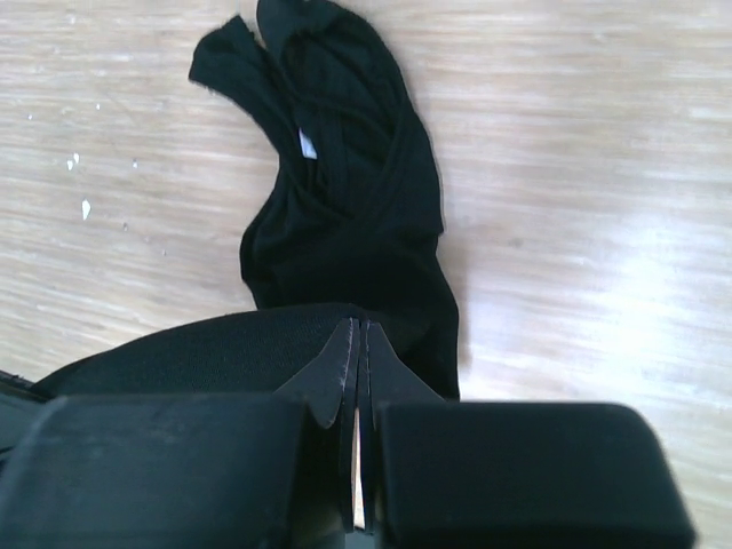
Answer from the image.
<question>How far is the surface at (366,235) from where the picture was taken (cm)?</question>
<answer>30.7 cm.</answer>
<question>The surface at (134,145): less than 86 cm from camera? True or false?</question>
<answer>True.</answer>
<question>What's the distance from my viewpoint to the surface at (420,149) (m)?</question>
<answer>0.292 m.</answer>
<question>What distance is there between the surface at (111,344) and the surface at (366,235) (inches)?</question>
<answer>11.0 in.</answer>
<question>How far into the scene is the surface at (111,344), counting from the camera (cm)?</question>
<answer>41.5 cm.</answer>
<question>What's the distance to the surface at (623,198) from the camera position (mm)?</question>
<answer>264 mm.</answer>
